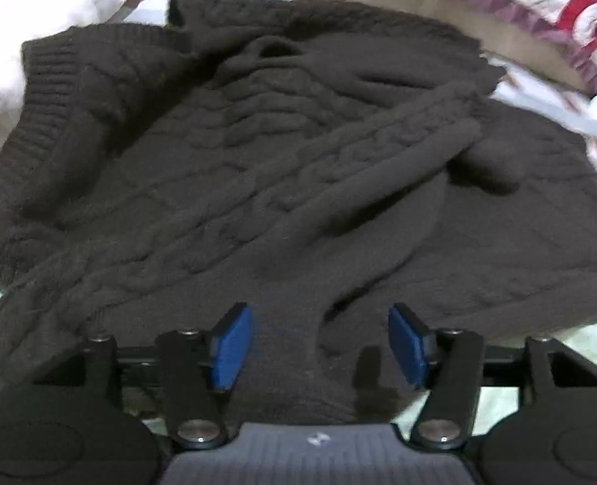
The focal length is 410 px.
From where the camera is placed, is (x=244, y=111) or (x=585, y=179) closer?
(x=244, y=111)

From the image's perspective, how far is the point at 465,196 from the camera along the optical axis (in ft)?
1.11

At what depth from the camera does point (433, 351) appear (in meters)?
0.10

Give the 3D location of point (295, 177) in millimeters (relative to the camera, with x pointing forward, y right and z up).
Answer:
(255, -2, 40)

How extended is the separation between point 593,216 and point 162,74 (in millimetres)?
486

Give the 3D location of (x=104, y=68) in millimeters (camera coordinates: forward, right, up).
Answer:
(223, -124, 108)

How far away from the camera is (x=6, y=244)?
0.18 m

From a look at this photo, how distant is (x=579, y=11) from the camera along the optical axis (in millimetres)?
560

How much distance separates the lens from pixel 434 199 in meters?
0.29

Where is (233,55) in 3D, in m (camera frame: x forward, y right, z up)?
(0.343, -0.061, 0.169)

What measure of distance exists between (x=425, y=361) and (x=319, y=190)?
167 mm

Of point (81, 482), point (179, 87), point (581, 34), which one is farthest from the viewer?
point (581, 34)

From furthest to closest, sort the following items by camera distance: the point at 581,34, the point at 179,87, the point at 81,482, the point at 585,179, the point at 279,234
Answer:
the point at 581,34 > the point at 585,179 > the point at 179,87 > the point at 279,234 > the point at 81,482

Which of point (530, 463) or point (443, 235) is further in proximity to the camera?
point (443, 235)

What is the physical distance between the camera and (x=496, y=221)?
1.090 feet

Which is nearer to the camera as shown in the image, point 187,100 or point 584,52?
point 187,100

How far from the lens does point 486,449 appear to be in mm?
54

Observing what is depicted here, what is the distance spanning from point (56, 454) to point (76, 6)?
0.35 metres

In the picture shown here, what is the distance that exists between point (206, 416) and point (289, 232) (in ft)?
0.55

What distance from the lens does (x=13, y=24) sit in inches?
8.69

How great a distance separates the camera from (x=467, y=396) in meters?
0.07

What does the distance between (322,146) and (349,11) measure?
0.30 meters

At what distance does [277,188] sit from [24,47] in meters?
0.20
